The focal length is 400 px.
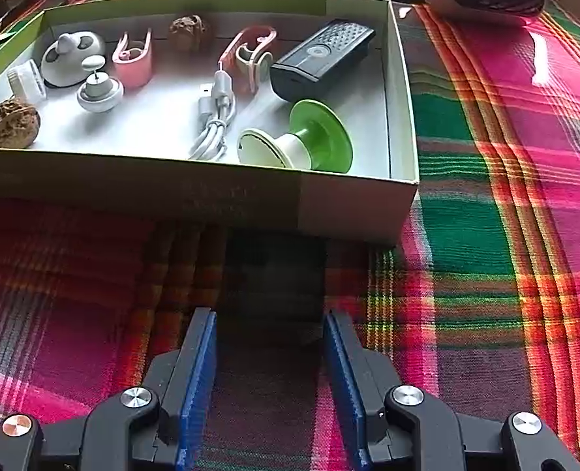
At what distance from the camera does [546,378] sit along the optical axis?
0.12 metres

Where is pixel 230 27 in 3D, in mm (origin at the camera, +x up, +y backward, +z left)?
(129, -223, 36)

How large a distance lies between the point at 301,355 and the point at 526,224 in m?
0.11

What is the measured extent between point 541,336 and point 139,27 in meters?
0.28

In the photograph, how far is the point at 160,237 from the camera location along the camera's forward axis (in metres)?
0.15

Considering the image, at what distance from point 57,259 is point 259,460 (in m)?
0.11

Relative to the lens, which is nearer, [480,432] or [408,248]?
[480,432]

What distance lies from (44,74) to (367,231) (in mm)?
217

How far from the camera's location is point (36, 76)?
18.6 cm

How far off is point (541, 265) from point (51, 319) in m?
0.19

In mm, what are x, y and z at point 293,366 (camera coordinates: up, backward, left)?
(-42, -123, -2)

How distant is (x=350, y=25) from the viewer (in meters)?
0.20

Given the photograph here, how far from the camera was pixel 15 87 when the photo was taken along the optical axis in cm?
18.1

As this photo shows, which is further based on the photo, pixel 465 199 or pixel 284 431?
pixel 465 199

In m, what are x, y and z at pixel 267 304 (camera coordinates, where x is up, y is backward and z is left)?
(-0.024, -0.135, 0.008)

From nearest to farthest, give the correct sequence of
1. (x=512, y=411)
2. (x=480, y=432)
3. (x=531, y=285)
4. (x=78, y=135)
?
(x=480, y=432) → (x=512, y=411) → (x=531, y=285) → (x=78, y=135)

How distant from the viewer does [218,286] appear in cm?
13.9

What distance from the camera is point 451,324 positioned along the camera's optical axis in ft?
0.43

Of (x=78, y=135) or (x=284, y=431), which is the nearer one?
(x=284, y=431)

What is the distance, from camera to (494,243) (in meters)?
0.15

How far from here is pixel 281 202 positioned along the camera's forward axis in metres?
0.14

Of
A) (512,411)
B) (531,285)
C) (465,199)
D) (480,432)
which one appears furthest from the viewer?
(465,199)

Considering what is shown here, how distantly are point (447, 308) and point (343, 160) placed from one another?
6.6 cm
